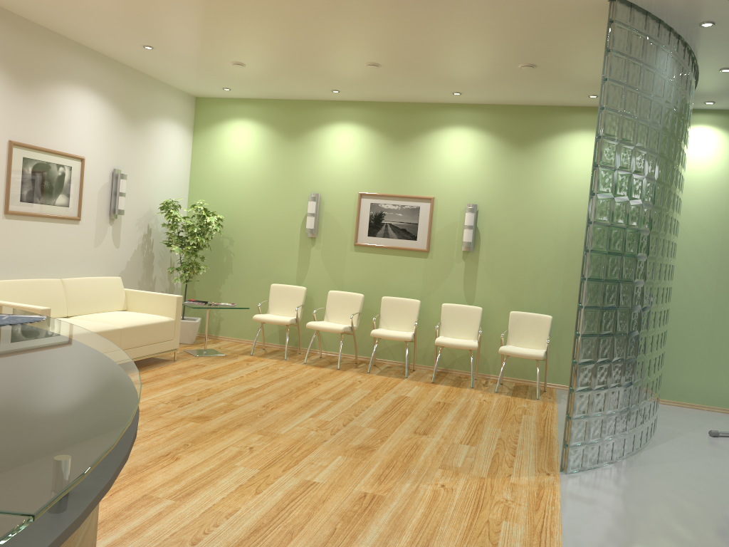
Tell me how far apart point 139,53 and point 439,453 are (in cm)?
525

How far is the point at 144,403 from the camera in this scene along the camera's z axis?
5.33 metres

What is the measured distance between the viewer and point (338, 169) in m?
8.29

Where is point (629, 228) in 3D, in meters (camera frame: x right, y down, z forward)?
(1.97, -0.34, 4.68)

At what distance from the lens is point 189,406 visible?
5.37 meters

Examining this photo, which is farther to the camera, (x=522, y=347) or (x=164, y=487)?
(x=522, y=347)

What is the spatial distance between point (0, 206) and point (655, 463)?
6.17 meters

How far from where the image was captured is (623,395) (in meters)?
4.87

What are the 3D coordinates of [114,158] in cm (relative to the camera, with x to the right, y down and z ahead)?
(-292, -135, 739)

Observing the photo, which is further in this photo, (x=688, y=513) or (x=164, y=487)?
(x=688, y=513)

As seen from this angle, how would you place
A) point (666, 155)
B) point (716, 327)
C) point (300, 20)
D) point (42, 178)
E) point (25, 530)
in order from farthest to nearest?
point (716, 327) → point (42, 178) → point (300, 20) → point (666, 155) → point (25, 530)

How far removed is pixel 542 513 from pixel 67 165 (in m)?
5.74

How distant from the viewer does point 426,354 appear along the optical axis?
7.99 metres

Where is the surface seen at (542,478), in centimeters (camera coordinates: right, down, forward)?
(123, 142, 438)

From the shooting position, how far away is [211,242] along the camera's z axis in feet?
29.0

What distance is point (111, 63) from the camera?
23.5ft

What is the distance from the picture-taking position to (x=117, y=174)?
740 cm

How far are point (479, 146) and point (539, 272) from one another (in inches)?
67.1

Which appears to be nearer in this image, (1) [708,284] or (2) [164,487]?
(2) [164,487]

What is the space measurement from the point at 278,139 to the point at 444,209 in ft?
8.06

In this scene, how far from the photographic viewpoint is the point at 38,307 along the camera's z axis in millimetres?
5222

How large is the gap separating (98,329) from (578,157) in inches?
219

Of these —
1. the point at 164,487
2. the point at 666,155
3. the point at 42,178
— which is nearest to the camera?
the point at 164,487
